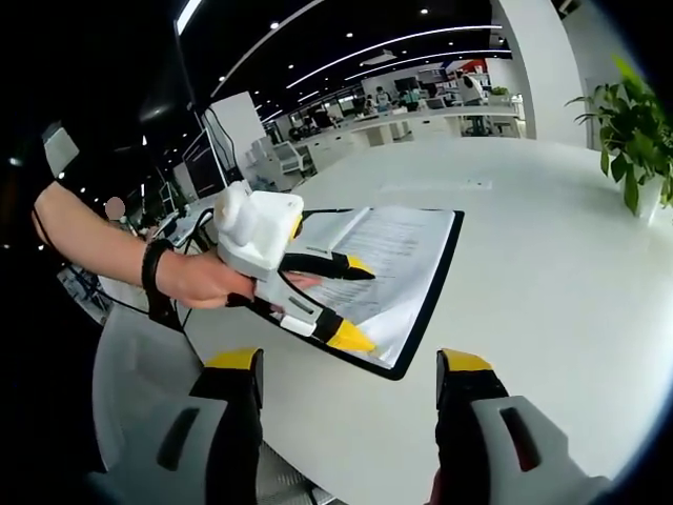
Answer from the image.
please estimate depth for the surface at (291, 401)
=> about 0.20 meters
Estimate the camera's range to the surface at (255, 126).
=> about 3.92 meters
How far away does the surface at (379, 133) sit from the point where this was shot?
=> about 2.94 meters
